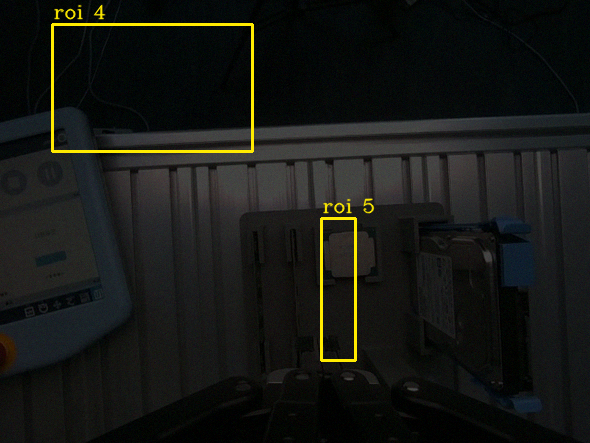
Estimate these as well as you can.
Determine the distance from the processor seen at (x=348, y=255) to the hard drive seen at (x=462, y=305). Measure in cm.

11.9 centimetres.

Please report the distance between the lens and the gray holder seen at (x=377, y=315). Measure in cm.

36.5 centimetres.

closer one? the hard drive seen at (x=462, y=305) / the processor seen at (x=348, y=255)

The hard drive.

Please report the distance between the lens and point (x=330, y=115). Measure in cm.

119.8 centimetres.

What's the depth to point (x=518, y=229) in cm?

21.2 centimetres.

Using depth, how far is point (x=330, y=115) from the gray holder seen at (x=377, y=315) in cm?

94.9 centimetres.

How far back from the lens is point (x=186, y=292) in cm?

36.7 centimetres.

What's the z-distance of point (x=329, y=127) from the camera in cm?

37.5 centimetres.

